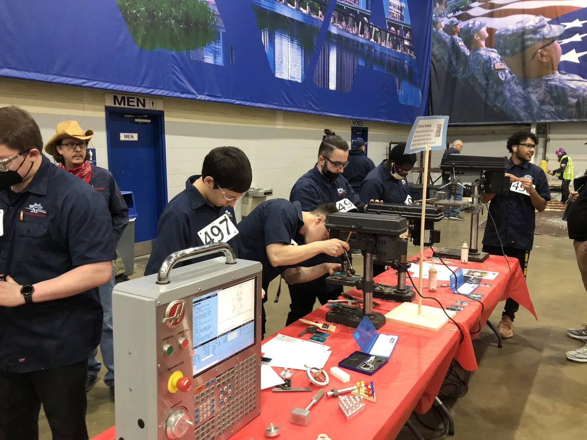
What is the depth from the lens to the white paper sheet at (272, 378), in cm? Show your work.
Opposite edges: (264, 364), (264, 389)
Actual span across the view ≈ 7.2 cm
Span in the image = 389 − 364 = 25 px
Focal length ≈ 440 px
Distance from the camera = focal length × actual span ÷ span in the image = 440 × 7.2 ÷ 25 = 126.7 cm
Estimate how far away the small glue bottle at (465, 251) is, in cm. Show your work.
Opposite edges: (465, 240), (463, 263)
Actual span across the view ≈ 14.0 cm
Span in the image = √((465 − 463)² + (263 − 240)²) = 23 px
Distance from the camera = focal length × actual span ÷ span in the image = 440 × 14.0 ÷ 23 = 267.8 cm
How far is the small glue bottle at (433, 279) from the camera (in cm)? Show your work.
Opposite edges: (432, 264), (432, 291)
Actual span across the view ≈ 13.4 cm
Span in the image = 291 − 264 = 27 px
Distance from the camera = focal length × actual span ÷ span in the image = 440 × 13.4 ÷ 27 = 218.4 cm
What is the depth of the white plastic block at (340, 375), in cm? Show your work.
Opposite edges: (330, 368), (349, 381)
Actual span across the view ≈ 6.9 cm
Span in the image = √((349 − 330)² + (381 − 368)²) = 23 px
Distance from the camera = focal length × actual span ÷ span in the image = 440 × 6.9 ÷ 23 = 132.0 cm
